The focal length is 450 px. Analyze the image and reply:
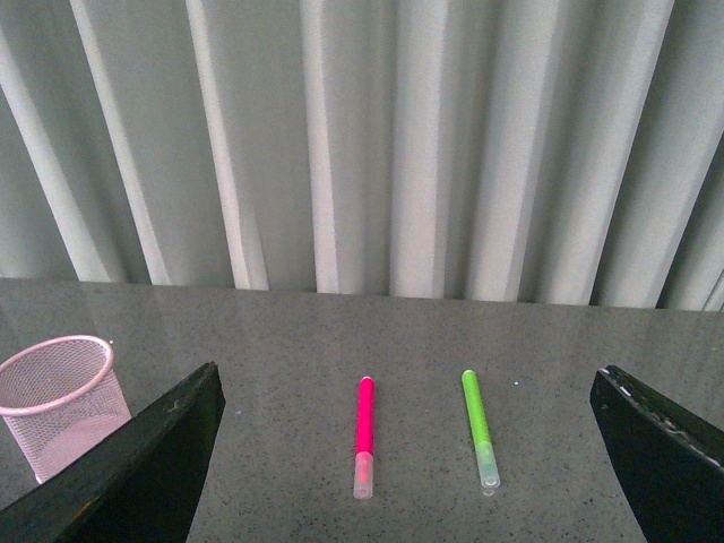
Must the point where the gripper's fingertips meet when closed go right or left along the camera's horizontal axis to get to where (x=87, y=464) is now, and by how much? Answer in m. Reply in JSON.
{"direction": "left", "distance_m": 0.050}

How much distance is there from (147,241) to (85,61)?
0.236m

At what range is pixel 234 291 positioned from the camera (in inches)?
26.25

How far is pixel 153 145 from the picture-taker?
57.2cm

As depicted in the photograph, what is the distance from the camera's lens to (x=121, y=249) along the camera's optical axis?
70.2 cm

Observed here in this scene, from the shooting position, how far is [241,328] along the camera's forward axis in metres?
0.586

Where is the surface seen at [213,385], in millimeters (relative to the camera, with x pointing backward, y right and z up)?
(-96, -32, -23)

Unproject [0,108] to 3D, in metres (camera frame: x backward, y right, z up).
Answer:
(-0.583, -0.472, 0.220)

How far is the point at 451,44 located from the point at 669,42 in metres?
0.234

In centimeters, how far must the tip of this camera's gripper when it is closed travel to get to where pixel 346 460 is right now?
33.6

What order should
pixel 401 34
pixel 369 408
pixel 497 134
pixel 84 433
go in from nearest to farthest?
1. pixel 84 433
2. pixel 369 408
3. pixel 401 34
4. pixel 497 134

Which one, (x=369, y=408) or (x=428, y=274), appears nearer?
(x=369, y=408)

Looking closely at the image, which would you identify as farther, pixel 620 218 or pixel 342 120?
pixel 620 218

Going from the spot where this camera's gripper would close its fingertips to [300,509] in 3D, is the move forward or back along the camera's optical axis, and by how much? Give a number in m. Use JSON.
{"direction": "forward", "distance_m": 0.263}

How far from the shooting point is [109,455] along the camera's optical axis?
0.231ft

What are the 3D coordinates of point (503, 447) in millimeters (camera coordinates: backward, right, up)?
(-413, 130, -157)

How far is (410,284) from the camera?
64.4 cm

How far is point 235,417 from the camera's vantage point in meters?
0.450

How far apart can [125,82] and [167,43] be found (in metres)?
0.069

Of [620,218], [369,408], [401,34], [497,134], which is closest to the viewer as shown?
[369,408]

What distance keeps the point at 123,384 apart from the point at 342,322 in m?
0.265

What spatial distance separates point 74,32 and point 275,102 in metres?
0.247

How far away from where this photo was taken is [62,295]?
2.162ft

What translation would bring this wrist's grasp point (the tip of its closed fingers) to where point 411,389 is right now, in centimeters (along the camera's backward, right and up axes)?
(-38.1, 4.4, -9.8)

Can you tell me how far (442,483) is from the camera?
1.252 ft

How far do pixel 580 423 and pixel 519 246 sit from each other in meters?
0.245

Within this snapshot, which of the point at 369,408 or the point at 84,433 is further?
the point at 369,408
